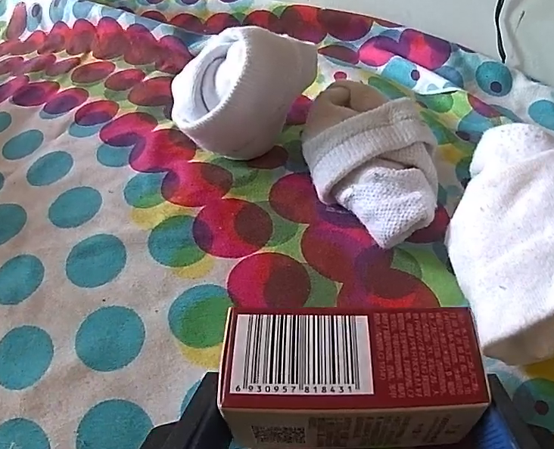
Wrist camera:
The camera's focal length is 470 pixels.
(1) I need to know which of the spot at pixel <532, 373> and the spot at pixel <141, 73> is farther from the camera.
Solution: the spot at pixel <141, 73>
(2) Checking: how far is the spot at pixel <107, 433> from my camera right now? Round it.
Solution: 12 cm
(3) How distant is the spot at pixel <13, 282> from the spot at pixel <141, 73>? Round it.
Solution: 16 cm
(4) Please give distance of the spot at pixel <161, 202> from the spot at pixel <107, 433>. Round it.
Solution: 10 cm
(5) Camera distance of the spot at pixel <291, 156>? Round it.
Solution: 21 cm
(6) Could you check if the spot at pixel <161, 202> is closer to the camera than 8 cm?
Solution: no
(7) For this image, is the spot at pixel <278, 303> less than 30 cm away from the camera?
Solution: yes
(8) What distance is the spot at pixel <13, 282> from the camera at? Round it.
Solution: 16 cm
